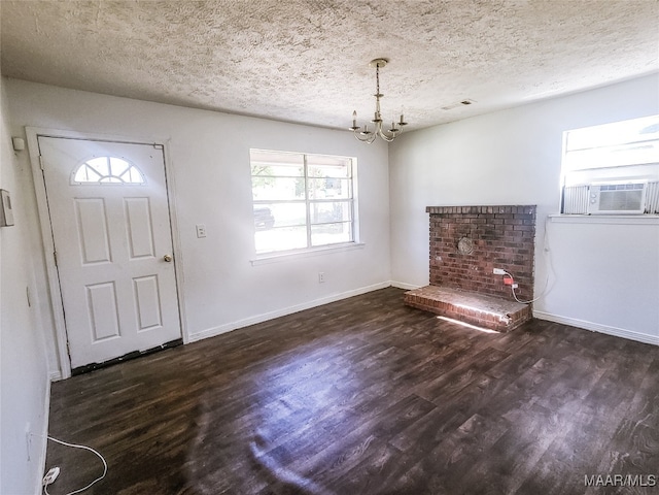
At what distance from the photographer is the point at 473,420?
202 cm

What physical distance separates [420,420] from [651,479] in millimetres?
1115

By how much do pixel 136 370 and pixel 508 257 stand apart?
414 centimetres

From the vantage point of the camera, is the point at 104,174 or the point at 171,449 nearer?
the point at 171,449

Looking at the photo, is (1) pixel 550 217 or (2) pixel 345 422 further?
(1) pixel 550 217

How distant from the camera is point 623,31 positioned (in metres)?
2.02

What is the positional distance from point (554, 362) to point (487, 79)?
2.51 metres

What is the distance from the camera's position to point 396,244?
5.19m

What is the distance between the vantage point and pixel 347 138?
457 cm

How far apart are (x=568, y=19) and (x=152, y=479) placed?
3484 mm

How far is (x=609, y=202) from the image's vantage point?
3.12 m

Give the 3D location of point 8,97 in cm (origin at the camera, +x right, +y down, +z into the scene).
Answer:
(-243, -113, 238)

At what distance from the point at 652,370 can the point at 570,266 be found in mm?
1172

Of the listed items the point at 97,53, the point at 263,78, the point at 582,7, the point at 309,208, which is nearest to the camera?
the point at 582,7

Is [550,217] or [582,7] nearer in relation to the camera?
[582,7]

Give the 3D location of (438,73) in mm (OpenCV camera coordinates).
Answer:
(898, -1435, 2602)

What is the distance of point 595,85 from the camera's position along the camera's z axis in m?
2.98

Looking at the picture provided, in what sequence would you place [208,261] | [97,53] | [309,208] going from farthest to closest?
[309,208] → [208,261] → [97,53]

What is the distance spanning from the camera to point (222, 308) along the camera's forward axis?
3584 mm

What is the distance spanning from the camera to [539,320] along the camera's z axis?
3.63m

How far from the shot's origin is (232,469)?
1710 mm

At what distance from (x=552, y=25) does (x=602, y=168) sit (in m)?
1.94

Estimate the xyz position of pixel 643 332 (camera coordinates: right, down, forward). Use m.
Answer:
(2.98, 0.81, 2.99)
